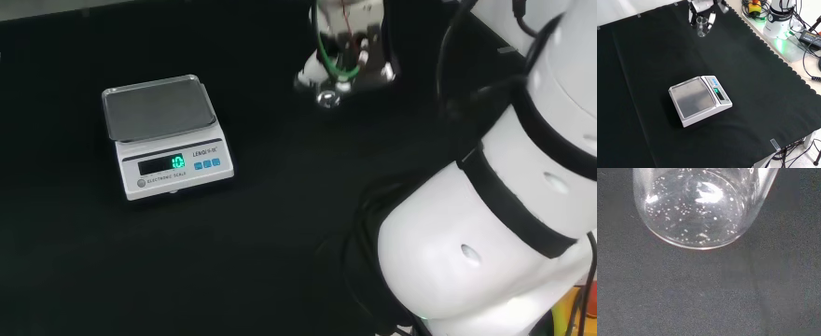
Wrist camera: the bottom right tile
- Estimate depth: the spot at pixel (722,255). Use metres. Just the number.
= 0.35
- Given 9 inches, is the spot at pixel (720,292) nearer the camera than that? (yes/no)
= No.
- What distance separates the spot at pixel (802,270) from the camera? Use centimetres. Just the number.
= 36
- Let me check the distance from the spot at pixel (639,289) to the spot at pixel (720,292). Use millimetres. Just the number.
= 71
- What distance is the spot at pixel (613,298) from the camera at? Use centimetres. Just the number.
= 30
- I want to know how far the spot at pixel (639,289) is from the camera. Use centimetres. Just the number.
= 31
